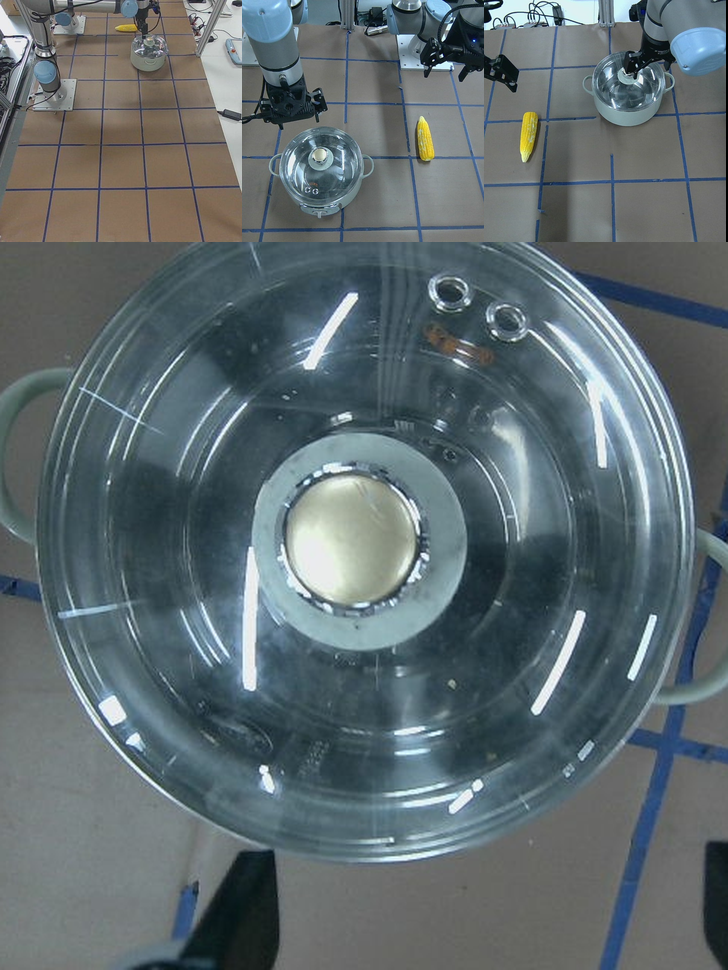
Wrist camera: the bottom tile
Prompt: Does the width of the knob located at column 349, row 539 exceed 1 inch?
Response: Yes

